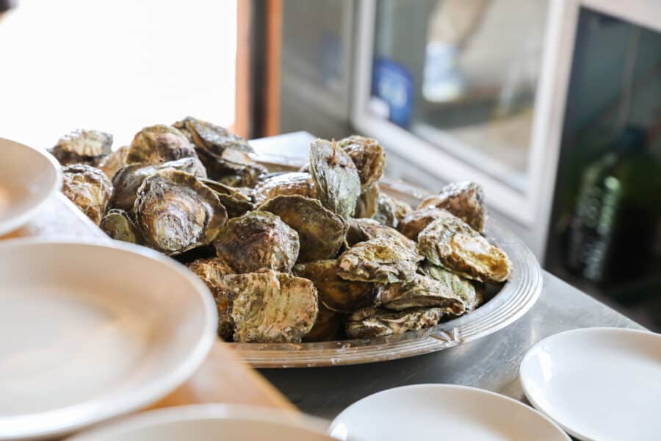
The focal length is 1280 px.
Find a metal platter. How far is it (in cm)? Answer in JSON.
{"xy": [423, 338], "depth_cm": 112.7}
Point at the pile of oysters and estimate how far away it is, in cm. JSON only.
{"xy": [289, 231], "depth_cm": 116.3}
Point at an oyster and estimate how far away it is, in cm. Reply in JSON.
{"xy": [391, 321], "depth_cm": 113.8}
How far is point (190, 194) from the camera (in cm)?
117.4
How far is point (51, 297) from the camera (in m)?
0.780
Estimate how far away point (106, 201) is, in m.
1.216
